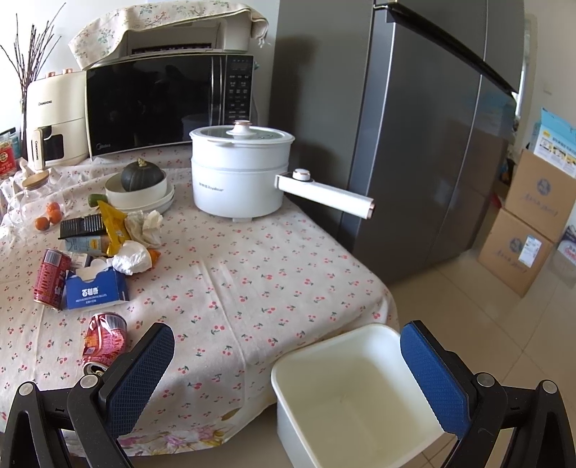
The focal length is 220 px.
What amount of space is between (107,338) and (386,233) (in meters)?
0.78

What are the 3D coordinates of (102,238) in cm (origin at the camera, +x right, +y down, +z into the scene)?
(-33.2, 0.0, 35.2)

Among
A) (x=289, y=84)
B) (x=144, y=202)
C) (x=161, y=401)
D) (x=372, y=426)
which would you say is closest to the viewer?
(x=161, y=401)

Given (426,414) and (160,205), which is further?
(160,205)

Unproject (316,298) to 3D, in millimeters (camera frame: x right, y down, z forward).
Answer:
(47, 92, 363)

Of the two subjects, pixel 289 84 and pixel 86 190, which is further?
pixel 289 84

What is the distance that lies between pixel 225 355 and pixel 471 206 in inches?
56.46

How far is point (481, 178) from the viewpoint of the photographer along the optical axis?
3.328ft

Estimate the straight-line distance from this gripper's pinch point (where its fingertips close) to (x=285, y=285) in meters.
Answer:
0.25

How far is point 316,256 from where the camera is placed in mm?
462

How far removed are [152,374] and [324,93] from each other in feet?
2.54

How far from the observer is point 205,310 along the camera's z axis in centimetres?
31.3

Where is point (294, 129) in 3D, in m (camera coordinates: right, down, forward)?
(0.030, -0.376, 0.779)

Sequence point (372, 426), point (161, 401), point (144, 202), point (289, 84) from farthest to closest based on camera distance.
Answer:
1. point (289, 84)
2. point (144, 202)
3. point (372, 426)
4. point (161, 401)

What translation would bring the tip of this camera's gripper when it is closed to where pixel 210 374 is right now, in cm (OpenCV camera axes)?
(-9.0, 12.4, 11.6)

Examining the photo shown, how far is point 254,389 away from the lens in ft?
0.96

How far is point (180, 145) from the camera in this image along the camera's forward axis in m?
0.67

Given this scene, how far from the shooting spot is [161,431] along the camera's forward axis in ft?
0.79

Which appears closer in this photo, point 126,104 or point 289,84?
point 126,104

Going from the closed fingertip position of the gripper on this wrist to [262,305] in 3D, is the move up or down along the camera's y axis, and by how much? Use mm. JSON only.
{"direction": "down", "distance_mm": 59}

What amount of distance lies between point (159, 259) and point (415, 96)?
2.520 ft

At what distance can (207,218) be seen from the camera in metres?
0.54

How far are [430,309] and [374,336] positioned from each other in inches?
23.01

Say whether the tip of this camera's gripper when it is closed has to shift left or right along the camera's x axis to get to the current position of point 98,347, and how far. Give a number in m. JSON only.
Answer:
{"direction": "left", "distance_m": 0.224}

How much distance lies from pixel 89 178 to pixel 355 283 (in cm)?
78.8

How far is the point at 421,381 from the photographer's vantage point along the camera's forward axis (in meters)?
0.08

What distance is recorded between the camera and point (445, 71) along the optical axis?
1.796 ft
